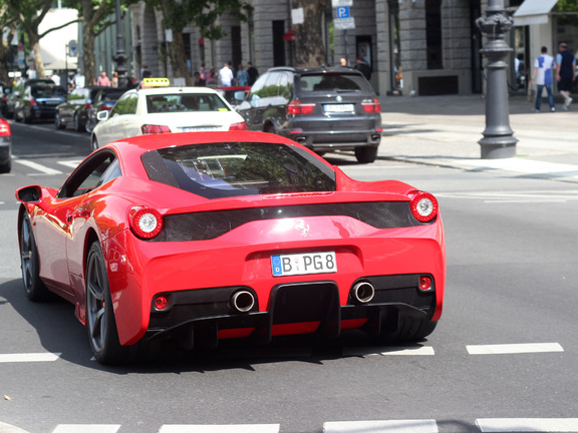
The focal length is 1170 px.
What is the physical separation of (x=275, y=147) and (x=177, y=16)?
33408 millimetres

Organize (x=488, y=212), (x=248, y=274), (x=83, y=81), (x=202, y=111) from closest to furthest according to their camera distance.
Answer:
1. (x=248, y=274)
2. (x=488, y=212)
3. (x=202, y=111)
4. (x=83, y=81)

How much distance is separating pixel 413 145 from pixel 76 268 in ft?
57.4

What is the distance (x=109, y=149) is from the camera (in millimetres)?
7131

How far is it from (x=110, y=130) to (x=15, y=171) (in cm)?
202

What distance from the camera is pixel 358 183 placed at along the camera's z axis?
262 inches

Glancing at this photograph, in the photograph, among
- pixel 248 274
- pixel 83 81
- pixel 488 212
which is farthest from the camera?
pixel 83 81

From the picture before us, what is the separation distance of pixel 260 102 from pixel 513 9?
1957 cm

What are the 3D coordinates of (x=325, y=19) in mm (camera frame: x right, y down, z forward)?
(1743, -9386, 55541)

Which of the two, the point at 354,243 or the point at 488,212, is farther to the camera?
the point at 488,212

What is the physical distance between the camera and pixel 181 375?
6107 mm

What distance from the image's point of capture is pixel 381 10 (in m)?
48.0

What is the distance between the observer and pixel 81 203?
694 cm

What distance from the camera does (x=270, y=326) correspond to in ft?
19.4

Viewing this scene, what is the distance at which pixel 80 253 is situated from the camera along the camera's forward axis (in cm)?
674

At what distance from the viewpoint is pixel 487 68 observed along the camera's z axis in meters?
21.1

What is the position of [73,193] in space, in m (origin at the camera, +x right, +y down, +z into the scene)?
(-1.41, -0.15, 7.65)

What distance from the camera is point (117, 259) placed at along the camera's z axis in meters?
5.92

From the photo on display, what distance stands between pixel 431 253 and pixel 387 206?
0.34 meters

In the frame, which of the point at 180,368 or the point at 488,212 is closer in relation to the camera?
the point at 180,368

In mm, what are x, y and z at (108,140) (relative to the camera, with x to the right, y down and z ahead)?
(-3324, -1398, 21514)

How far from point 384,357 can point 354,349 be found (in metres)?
0.26

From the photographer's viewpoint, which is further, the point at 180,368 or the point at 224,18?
the point at 224,18
